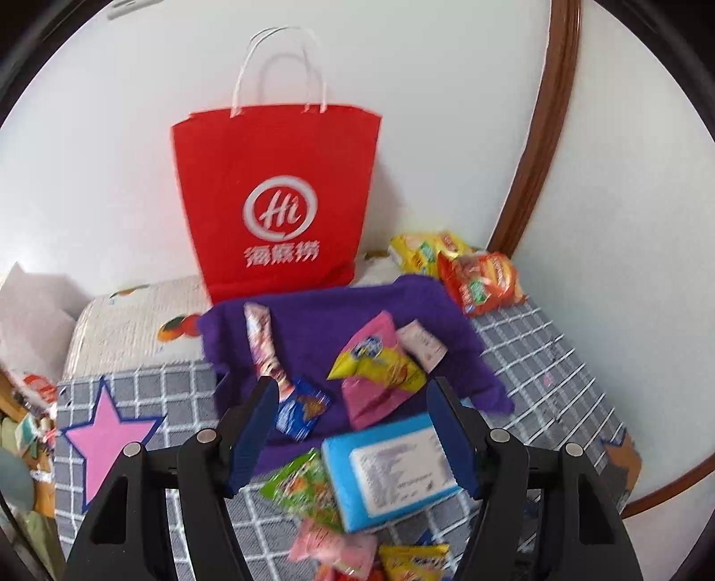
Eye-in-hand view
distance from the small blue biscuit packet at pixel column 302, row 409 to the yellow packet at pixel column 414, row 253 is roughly 326mm
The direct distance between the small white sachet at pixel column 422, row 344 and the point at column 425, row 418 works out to 131mm.
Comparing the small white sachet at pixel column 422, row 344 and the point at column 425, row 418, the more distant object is the small white sachet at pixel column 422, row 344.
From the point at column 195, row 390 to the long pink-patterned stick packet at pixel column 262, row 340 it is 108mm.
